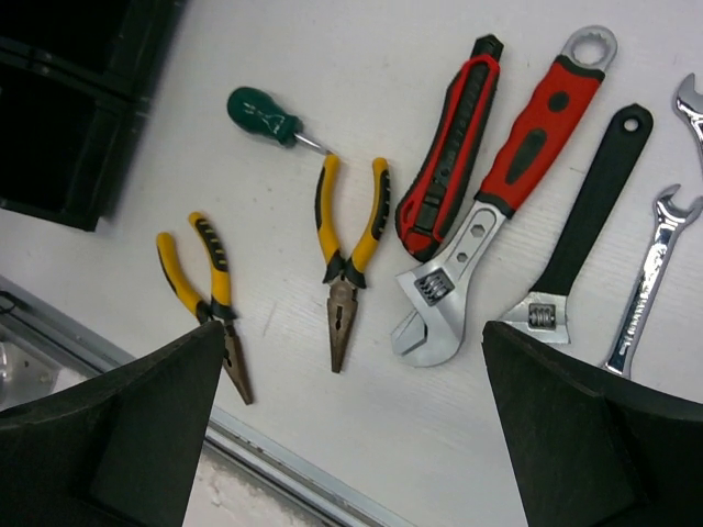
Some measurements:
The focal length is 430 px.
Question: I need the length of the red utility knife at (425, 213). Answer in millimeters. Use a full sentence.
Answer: The object referred to as the red utility knife at (425, 213) is roughly 155 mm long.

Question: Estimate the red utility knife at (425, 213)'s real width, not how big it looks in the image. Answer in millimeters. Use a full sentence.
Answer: A gripper closing on the red utility knife at (425, 213) needs an opening of about 31 mm.

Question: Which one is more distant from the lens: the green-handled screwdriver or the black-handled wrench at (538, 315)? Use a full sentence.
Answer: Seen from the camera, of the green-handled screwdriver and the black-handled wrench at (538, 315) the further one is the green-handled screwdriver.

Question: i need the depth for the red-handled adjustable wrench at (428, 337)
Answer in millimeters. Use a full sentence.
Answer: The image puts the red-handled adjustable wrench at (428, 337) at a depth of 294 mm.

